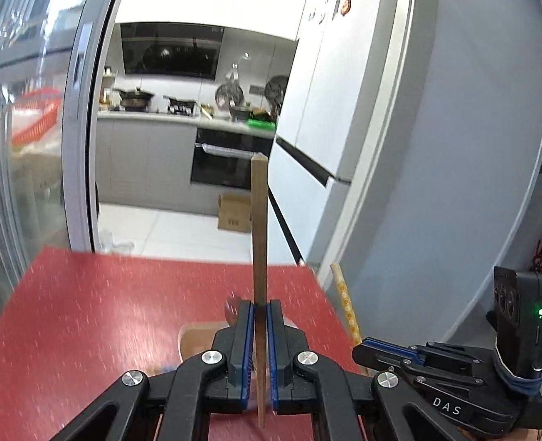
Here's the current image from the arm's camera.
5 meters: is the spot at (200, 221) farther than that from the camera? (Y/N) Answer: N
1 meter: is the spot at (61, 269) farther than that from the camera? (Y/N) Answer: N
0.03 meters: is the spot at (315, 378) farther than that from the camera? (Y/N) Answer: Y
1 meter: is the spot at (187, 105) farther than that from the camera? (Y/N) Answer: Y
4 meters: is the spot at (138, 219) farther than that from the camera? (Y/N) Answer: N
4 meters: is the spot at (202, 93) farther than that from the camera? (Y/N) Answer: N
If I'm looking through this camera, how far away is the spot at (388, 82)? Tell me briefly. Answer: About 0.48 meters.
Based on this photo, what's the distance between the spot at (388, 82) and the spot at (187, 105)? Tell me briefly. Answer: ~1.94 meters
